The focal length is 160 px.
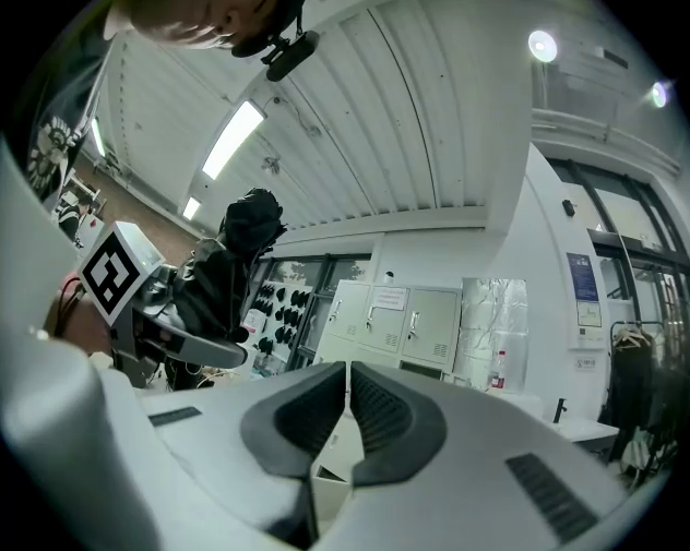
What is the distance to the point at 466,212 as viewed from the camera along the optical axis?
1.370m

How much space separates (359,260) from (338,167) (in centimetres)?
127.8

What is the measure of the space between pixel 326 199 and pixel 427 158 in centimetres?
124.0

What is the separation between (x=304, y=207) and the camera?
2235mm

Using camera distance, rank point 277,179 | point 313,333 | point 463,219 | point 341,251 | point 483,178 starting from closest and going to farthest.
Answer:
1. point 483,178
2. point 463,219
3. point 277,179
4. point 313,333
5. point 341,251

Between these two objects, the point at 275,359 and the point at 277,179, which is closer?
the point at 277,179

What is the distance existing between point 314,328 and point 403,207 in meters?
1.952

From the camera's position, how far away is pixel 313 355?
82.36 inches

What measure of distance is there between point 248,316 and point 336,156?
2.320 m

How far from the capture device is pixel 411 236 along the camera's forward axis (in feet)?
5.668

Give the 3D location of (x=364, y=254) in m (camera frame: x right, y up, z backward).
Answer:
(0.277, 0.301, -2.369)

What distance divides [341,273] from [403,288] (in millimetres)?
1500

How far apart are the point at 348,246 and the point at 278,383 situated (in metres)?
2.284

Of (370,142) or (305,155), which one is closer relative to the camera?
(370,142)

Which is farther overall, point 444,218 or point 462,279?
point 444,218

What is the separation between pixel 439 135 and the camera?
0.935m

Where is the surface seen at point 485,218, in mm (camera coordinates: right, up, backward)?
(1335, 546, -1247)

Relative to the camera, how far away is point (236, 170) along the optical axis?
5.833ft

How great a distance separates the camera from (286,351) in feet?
7.805

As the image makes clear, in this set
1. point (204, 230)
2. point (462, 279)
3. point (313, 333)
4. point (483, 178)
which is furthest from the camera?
point (204, 230)

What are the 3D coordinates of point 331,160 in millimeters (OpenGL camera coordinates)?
(-137, 1143, -1453)

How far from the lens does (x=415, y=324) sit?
0.913m

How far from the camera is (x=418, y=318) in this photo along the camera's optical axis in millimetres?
920
